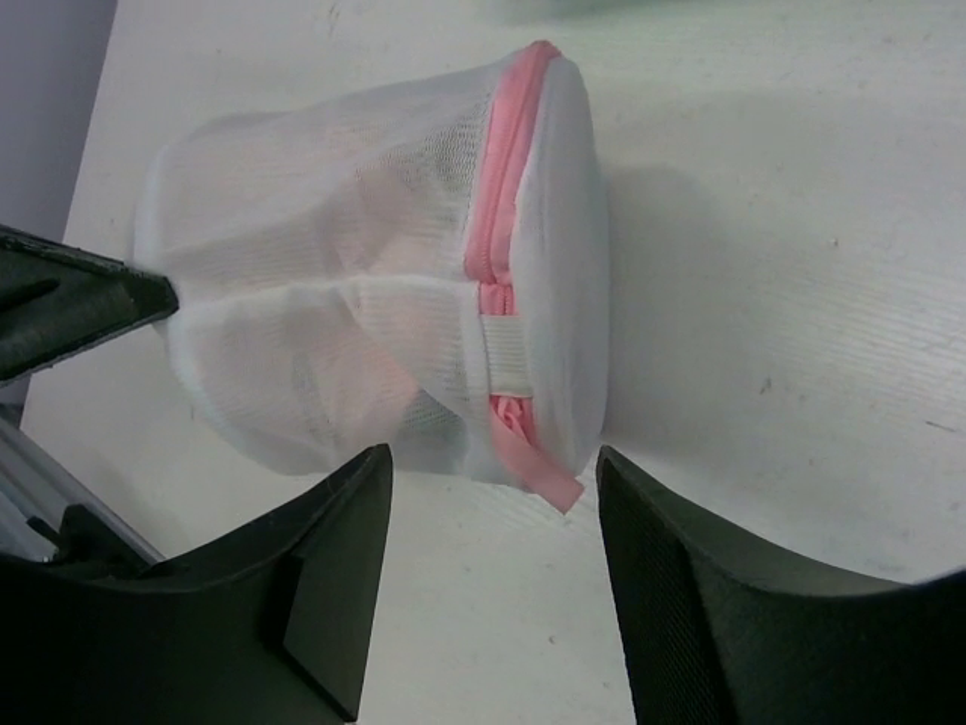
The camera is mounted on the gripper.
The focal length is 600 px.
Operator question: is the bag at (384, 256) on the right of the gripper? Answer in JSON.
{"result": false}
How far does the hand have to reach forward to get level with the bag at (384, 256) (inches)? Answer in JSON.
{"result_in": 2.3}
How far does the hand have to reach forward to get level with the pink zipper at (518, 91) (inches)? Answer in JSON.
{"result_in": 2.9}
L/R offset to the pink zipper at (518, 91) from the tips (inches)? Answer in JSON. Count right as positive.
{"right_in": 0.3}
